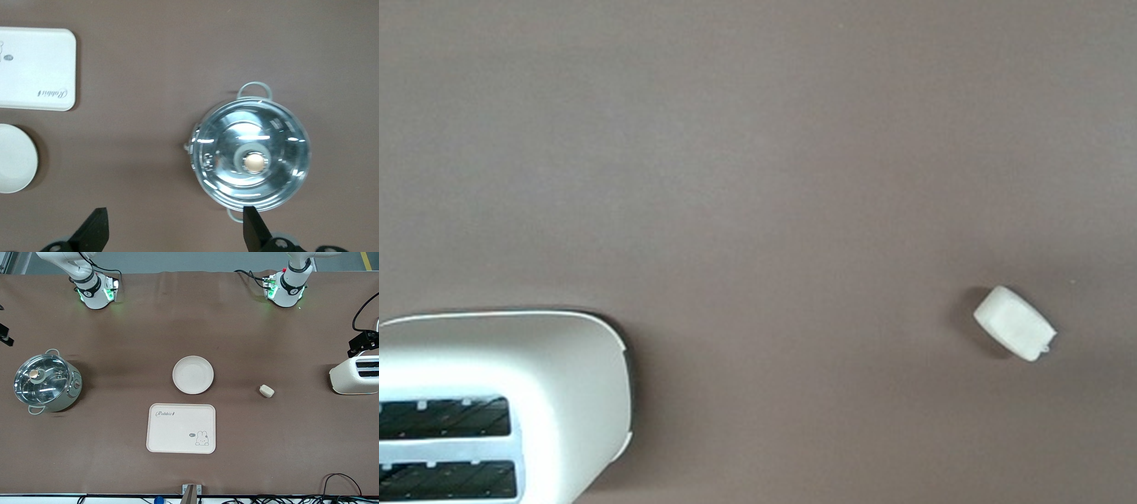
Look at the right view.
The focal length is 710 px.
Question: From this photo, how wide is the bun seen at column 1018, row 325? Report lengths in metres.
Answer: Around 0.039 metres.

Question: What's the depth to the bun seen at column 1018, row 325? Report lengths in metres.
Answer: Around 0.565 metres.

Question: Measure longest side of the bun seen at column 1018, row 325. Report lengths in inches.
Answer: Around 2.6 inches.

